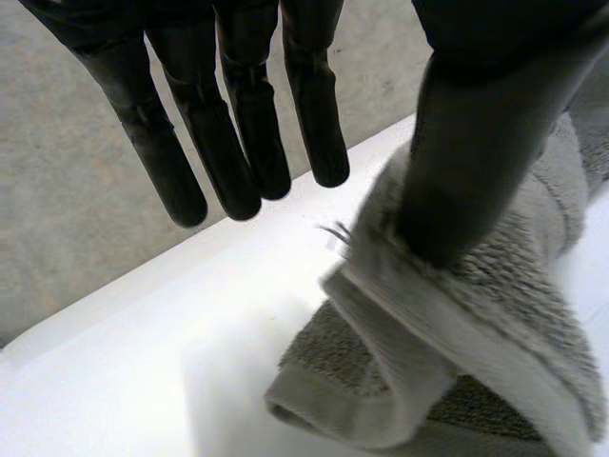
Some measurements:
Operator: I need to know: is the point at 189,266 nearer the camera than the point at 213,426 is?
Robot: no
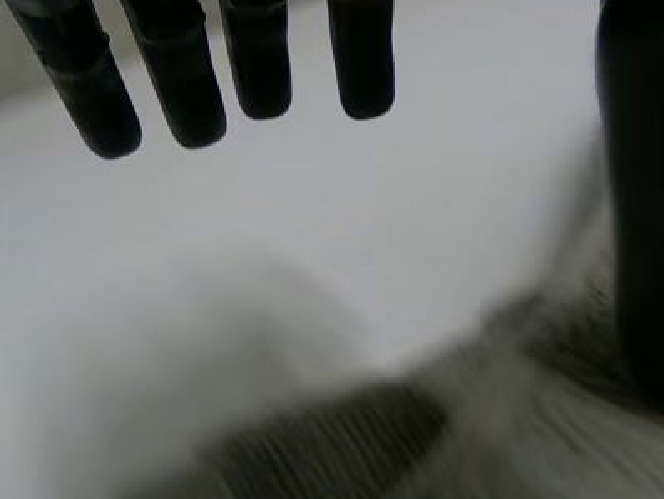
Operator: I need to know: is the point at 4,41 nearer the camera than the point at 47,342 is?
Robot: no
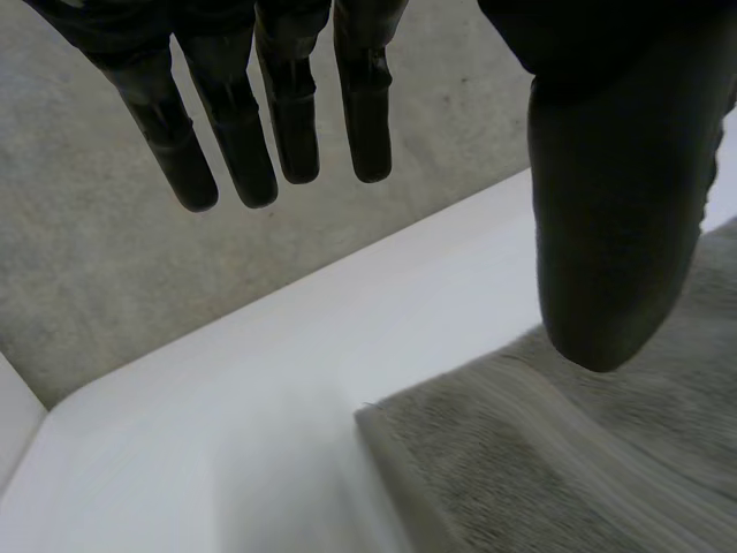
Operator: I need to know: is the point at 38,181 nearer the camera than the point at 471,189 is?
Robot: yes
